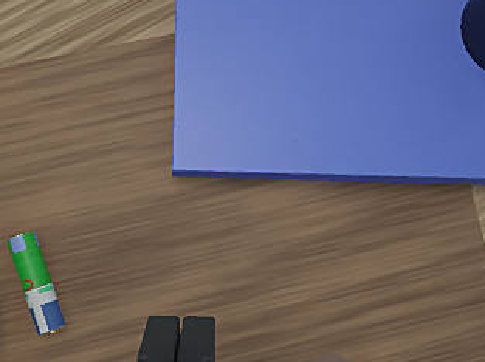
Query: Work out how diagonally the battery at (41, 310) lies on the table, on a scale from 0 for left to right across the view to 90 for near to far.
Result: 70 degrees
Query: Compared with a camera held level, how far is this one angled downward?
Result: 79 degrees
